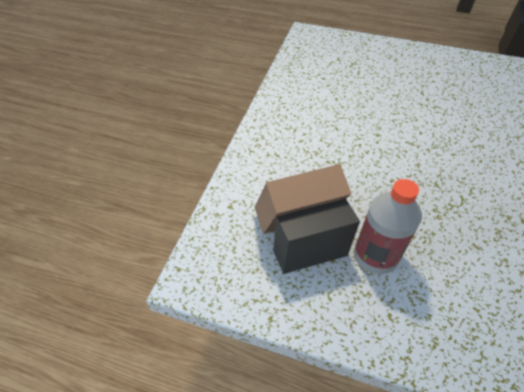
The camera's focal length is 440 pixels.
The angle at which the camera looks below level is 48°.
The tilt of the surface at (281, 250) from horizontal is 90°.
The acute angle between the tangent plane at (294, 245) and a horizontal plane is 90°.
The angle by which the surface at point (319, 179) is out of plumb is 68°.
